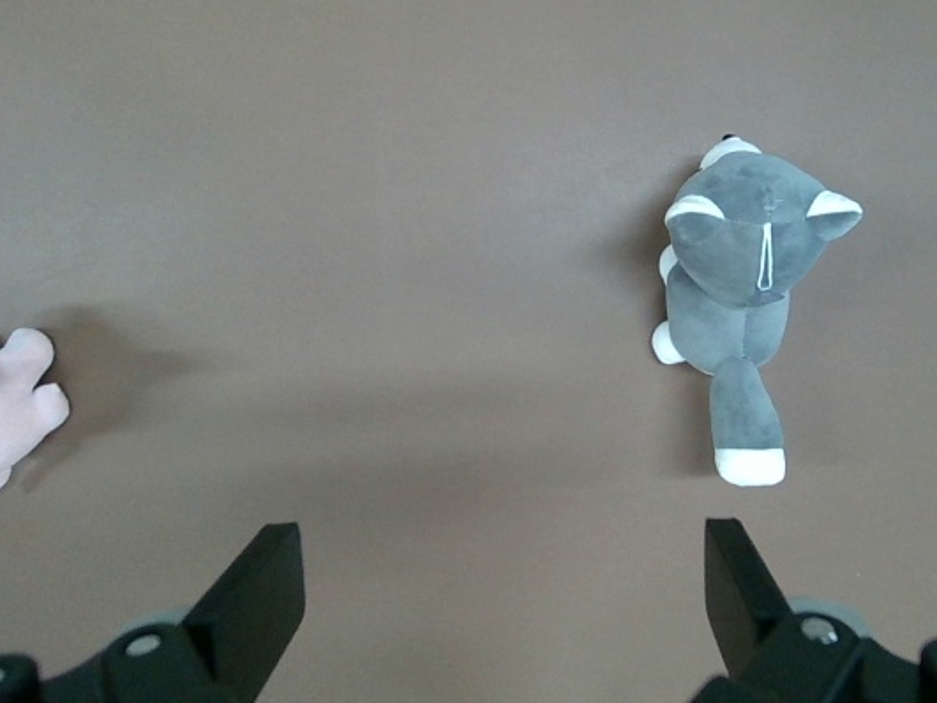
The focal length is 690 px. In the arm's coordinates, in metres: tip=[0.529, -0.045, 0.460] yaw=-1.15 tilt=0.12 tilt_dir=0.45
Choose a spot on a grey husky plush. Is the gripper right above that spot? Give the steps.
Grey husky plush: at (750, 221)
Spot straight below the gripper: (535, 346)
Offset right in the picture ~ 0.156 m
Offset up in the picture ~ 0.099 m
Picture right, in the arm's axes = (cos(yaw), sin(yaw)) = (cos(-1.15), sin(-1.15)) = (0.408, -0.913)
Picture up, in the arm's axes = (-sin(yaw), cos(yaw)) = (0.913, 0.408)
Move = offset right * picture right + offset up * picture up = 0.156 * (0.408, -0.913) + 0.099 * (0.913, 0.408) = (0.154, -0.102) m
Target = tip + move = (0.529, -0.045) + (0.154, -0.102) = (0.683, -0.147) m
Distance to move = sqrt(0.154**2 + (-0.102)**2) = 0.185 m
Lined up (within 0.02 m)? 0.185 >= 0.02, so no
